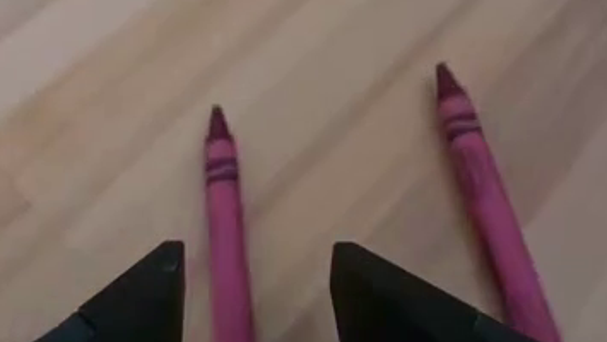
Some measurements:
From the viewpoint of this photo, the point at (214, 127) is 144 millimeters away.
The point at (171, 274) is at a depth of 86 millimeters.
The image puts the point at (447, 48) at a depth of 172 millimeters.
The z-distance from the camera to the point at (481, 245) is 142 millimeters.
In this image, the depth of the point at (93, 137) is roughly 138 millimeters.
